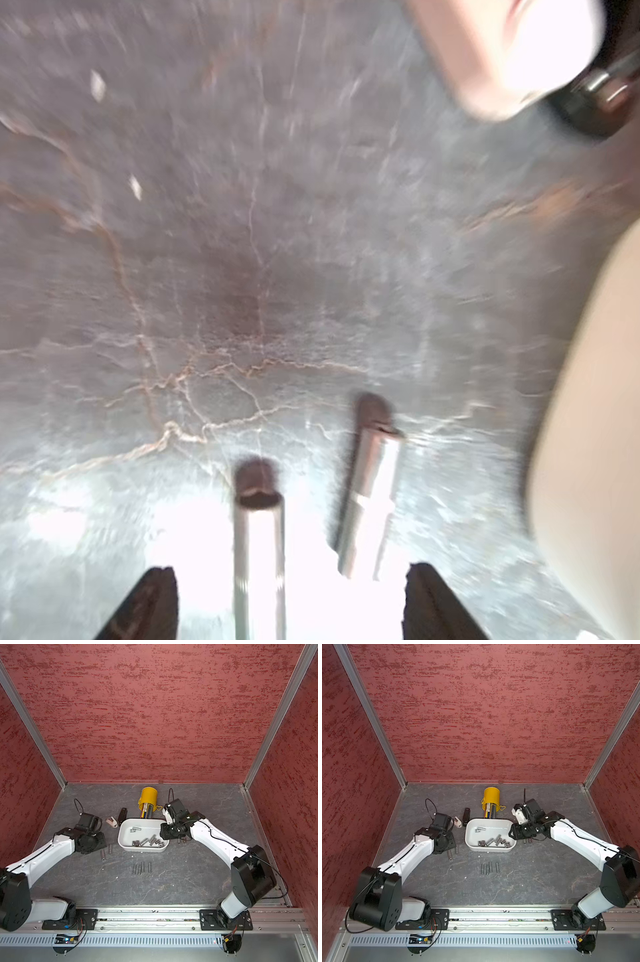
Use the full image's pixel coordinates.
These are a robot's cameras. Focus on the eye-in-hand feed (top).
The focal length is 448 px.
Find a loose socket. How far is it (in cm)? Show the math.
Position in the image: (259, 560)
Endpoints: (234, 577), (284, 577)
Apparent span = 284 - 234 = 50 px
Physical span ≈ 1.6 cm
Depth = focal length * physical span / apparent span = 448 * 1.6 / 50 = 14.3 cm
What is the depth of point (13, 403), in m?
0.139
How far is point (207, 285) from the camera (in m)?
0.145
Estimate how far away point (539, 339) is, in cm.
16.4
